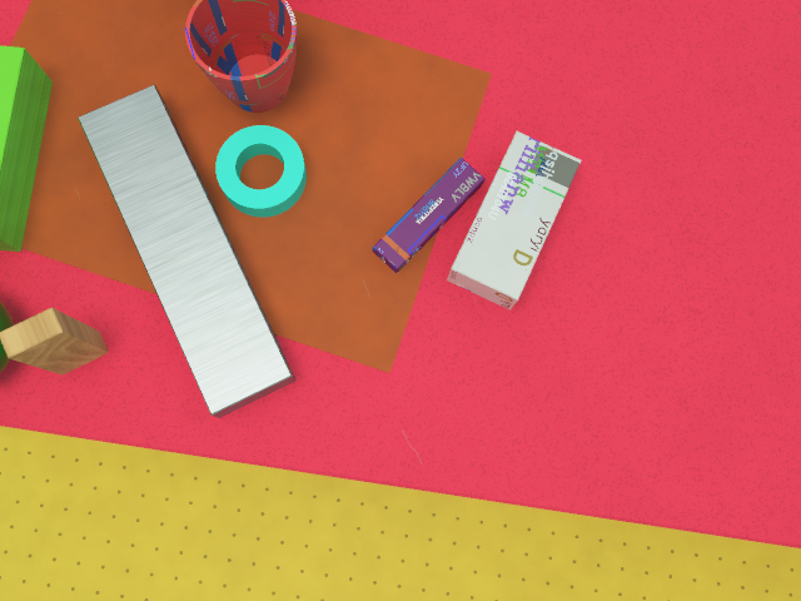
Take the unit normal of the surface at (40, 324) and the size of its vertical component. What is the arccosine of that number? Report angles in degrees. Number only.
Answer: 0
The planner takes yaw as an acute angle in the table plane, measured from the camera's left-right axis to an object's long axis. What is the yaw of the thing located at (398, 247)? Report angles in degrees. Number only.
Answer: 47
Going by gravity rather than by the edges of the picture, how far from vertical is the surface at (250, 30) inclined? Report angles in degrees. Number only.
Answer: 11
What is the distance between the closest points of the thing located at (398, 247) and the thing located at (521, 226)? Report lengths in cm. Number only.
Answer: 0.6
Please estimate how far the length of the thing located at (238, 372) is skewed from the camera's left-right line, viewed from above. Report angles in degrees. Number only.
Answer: 64
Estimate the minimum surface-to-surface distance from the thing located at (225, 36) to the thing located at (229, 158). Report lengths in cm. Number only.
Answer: 1.3
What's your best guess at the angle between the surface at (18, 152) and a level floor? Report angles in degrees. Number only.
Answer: 90
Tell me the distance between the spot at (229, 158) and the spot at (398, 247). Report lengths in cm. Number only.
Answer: 12.5
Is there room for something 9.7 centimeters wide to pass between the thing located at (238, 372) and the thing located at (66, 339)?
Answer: No.
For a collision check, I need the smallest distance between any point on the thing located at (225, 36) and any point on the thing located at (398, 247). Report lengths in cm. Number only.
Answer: 11.4
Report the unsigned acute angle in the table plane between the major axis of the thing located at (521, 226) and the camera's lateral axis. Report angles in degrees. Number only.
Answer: 65
